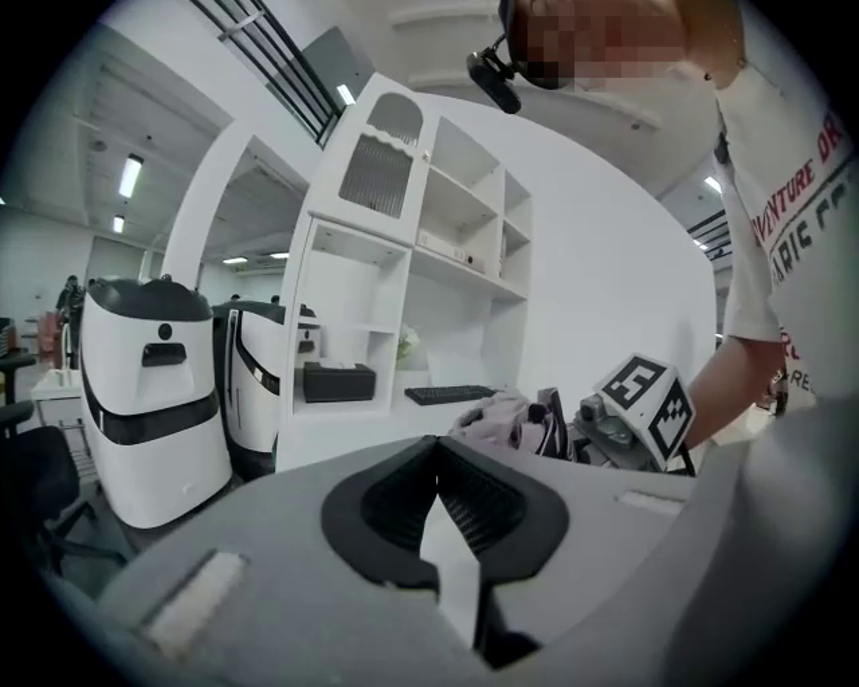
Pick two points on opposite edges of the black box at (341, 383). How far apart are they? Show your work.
Real size ≈ 21.5 cm
Endpoints: (302, 383), (375, 383)
Apparent size = 375 − 302 = 73 px
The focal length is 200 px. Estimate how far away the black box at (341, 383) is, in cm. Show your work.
Distance = focal length × real size / apparent size = 200 × 21.5 / 73 = 58.9 cm
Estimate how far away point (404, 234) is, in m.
0.529
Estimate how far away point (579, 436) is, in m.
0.167
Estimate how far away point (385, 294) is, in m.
0.627
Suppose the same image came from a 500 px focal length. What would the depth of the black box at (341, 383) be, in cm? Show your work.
Distance = focal length × real size / apparent size = 500 × 21.5 / 73 = 147.3 cm
